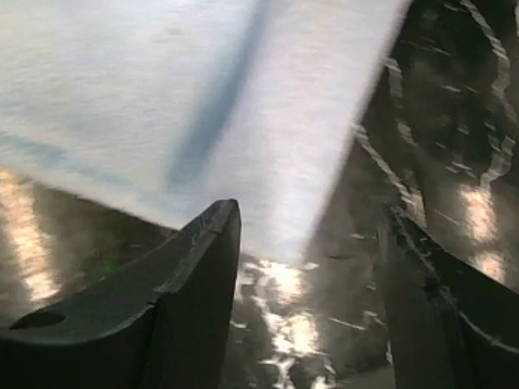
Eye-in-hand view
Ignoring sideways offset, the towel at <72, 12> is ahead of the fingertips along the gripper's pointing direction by 4.2 inches.
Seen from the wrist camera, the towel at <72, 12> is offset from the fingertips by 3.8 inches to the left.
